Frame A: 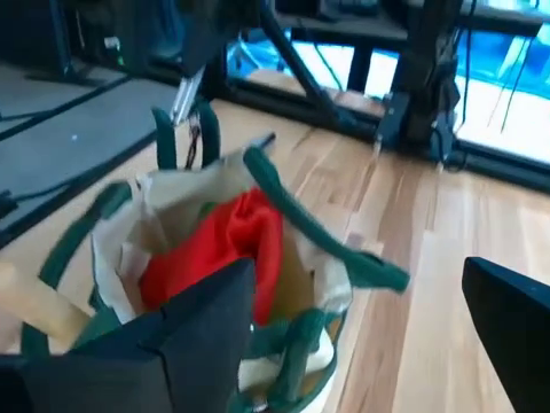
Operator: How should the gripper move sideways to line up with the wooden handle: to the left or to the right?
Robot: Left
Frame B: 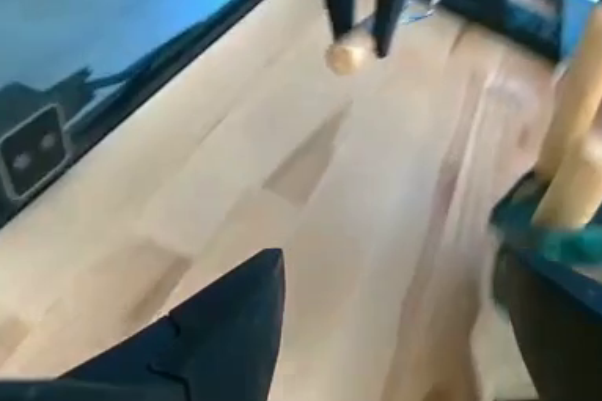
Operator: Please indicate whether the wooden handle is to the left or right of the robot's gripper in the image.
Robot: Right
